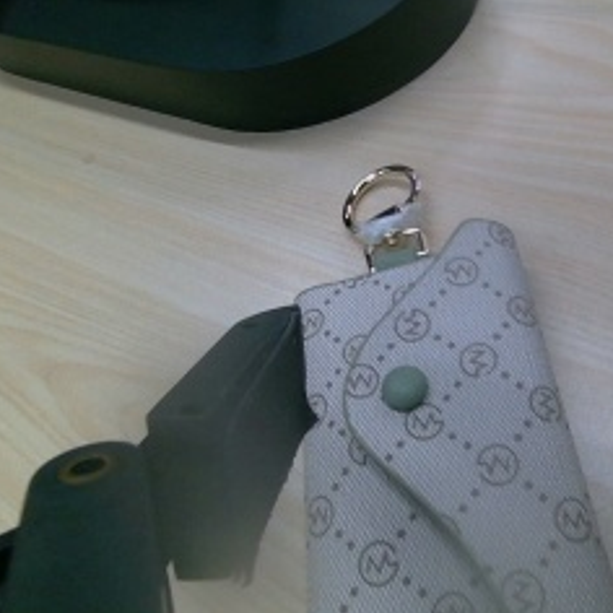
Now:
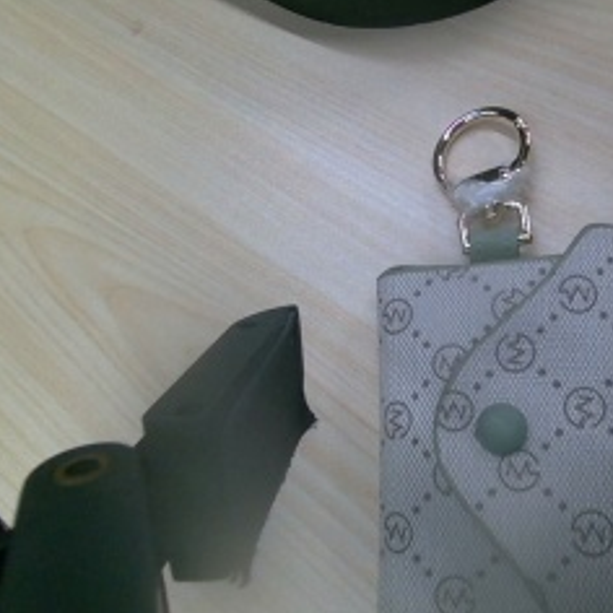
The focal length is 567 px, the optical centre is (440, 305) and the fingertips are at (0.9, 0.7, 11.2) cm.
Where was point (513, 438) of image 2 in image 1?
[415, 394]
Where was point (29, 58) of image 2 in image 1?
out of view
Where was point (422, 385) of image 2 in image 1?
[334, 374]
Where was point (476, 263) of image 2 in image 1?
[378, 271]
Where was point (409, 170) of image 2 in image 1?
[324, 227]
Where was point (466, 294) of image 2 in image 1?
[369, 295]
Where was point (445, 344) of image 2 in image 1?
[353, 336]
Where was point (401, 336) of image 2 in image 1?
[315, 338]
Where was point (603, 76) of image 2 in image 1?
[476, 135]
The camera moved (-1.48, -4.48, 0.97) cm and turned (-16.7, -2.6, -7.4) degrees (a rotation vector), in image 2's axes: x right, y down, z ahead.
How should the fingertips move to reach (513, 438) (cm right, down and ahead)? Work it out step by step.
Same point in image 1: (415, 394)
Lens distortion: small
Corrected for the turn = (415, 394) rotated by (16.7, 2.6, 7.4) degrees = (440, 226)
Disparity in y = 226 - 438 = -212 px
Pixels from centre = 226 - 305 = -79 px
Depth = (focal length * move down - pixels from centre * move ahead) / disparity = (567 * (-4.48) - (-79) * 0.97) / (-212) = (-2540.16 - (-76.63)) / (-212) = -2463.53 / (-212) = 11.6 cm
Right of the camera = (x - centre x) * depth / focal length = (513 - 440) * 11.6 / 567 = 1.5 cm
Down from the camera = (y - centre y) * depth / focal length = (438 - 305) * 11.6 / 567 = 2.7 cm
Offset = (right, down, depth) - fingertips = (1.5, 2.7, 11.6) - (0.9, 0.7, 11.2) = (0.6, 2.0, 0.4) cm
Between the fingers? no
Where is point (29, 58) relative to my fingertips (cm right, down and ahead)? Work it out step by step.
Same point in image 1: out of view, so can't triangulate
Estimated depth: about 20.9 cm
Right of the camera: about -15.3 cm
Down from the camera: about -9.2 cm
Offset = (right, down, depth) - fingertips = (-15.3, -9.2, 20.9) - (0.9, 0.7, 11.2) = (-16.2, -9.9, 9.7) cm
Between the fingers? no
